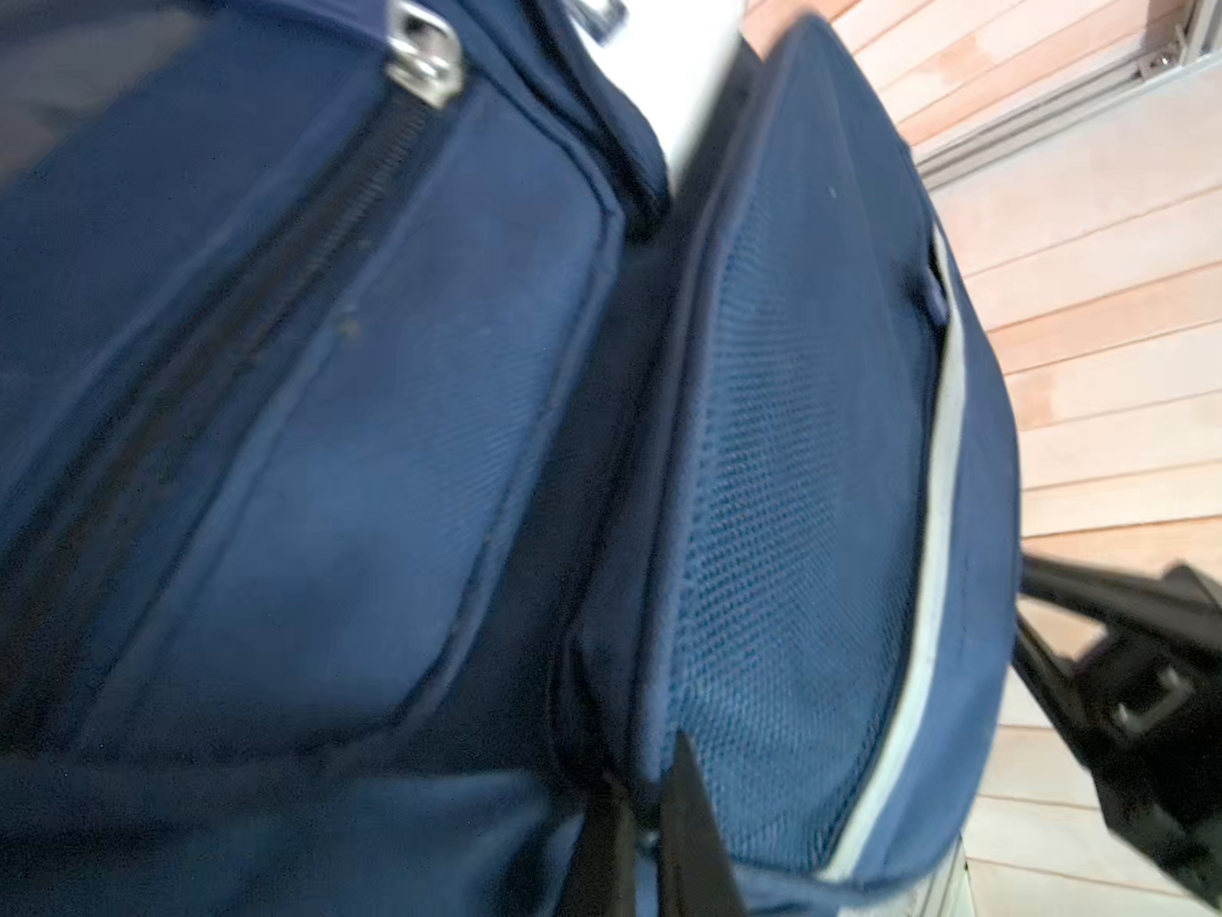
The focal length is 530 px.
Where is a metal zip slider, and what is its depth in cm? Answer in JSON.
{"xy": [426, 66], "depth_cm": 8.6}
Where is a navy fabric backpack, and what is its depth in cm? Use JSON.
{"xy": [463, 488], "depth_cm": 8.4}
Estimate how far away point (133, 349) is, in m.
0.06
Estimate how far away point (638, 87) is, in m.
0.11
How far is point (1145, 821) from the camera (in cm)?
17.3
